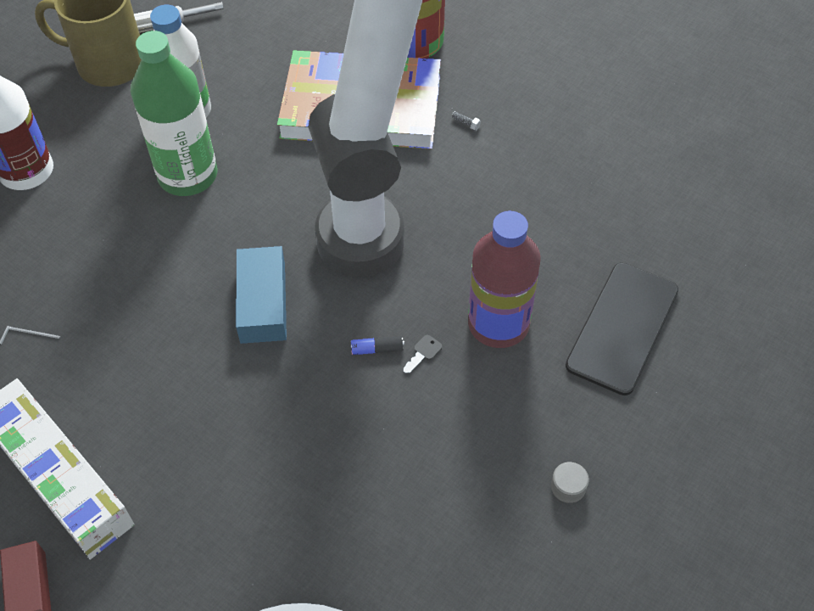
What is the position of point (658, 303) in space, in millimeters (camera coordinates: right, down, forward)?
(249, -2, 1064)

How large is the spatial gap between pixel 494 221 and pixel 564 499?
253 mm

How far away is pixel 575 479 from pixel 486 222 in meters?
0.309

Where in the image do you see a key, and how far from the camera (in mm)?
(423, 352), 1040 mm

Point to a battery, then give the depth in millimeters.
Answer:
(377, 345), 1034 millimeters

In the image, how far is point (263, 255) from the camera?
1.073 m

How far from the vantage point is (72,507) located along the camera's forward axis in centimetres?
91.4

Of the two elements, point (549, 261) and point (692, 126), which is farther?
point (692, 126)

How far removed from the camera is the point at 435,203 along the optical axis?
1146 mm

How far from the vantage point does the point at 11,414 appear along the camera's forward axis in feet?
3.160

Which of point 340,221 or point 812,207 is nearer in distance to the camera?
point 340,221

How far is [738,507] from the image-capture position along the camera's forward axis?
3.131ft

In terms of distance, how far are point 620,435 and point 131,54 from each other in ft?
2.276

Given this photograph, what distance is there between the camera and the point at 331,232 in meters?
1.082

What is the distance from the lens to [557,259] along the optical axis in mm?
1105

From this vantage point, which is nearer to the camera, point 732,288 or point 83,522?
point 83,522

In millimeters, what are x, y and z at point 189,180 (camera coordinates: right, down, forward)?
(-229, -132, 1135)

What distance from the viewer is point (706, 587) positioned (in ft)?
3.000

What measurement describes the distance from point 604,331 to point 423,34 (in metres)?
0.416
